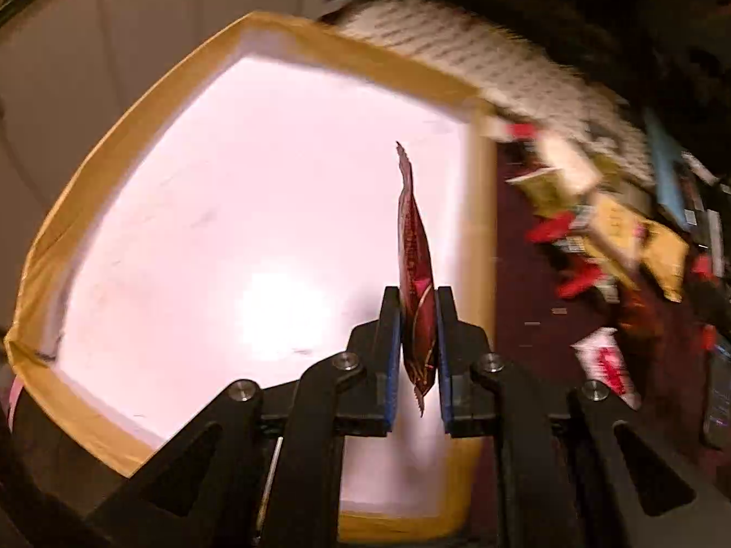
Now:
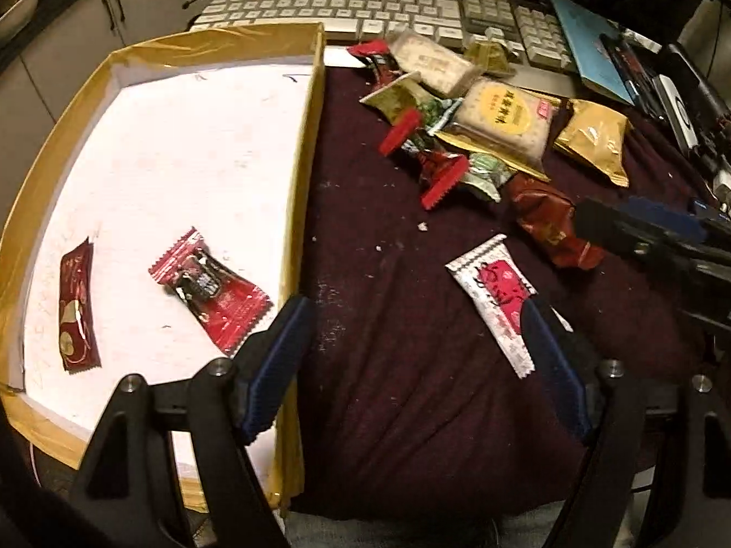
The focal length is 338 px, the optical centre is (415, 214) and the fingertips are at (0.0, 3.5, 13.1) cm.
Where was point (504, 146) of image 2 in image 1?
[614, 256]
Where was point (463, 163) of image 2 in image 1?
[597, 270]
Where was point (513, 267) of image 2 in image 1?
[618, 354]
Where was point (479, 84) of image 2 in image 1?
[601, 195]
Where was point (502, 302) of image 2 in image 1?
[608, 378]
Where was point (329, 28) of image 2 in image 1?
[486, 95]
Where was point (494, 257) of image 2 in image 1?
[604, 344]
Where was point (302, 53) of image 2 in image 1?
[452, 106]
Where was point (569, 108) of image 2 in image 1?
[648, 227]
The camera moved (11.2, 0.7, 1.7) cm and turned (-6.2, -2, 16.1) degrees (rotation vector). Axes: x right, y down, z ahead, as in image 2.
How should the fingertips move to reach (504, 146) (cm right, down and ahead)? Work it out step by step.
Match in image 1: (614, 256)
Lens distortion: too large to triangulate
Depth ≈ 21.9 cm
Right of the camera ≈ 6.0 cm
Down from the camera ≈ -4.6 cm
Offset = (right, down, depth) - fingertips = (6.0, -4.6, 21.9) - (0.0, 3.5, 13.1) = (6.0, -8.1, 8.8) cm
If I closed now, would that point be between the fingertips? no
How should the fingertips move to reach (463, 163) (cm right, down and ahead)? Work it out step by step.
Match in image 1: (597, 270)
Lens distortion: too large to triangulate
Depth ≈ 18.7 cm
Right of the camera = (x - centre x) * depth / focal length = (463 - 415) * 18.7 / 338 = 2.7 cm
Down from the camera = (y - centre y) * depth / focal length = (163 - 214) * 18.7 / 338 = -2.8 cm
Offset = (right, down, depth) - fingertips = (2.7, -2.8, 18.7) - (0.0, 3.5, 13.1) = (2.7, -6.3, 5.6) cm
If I closed now, would that point be between the fingertips? no
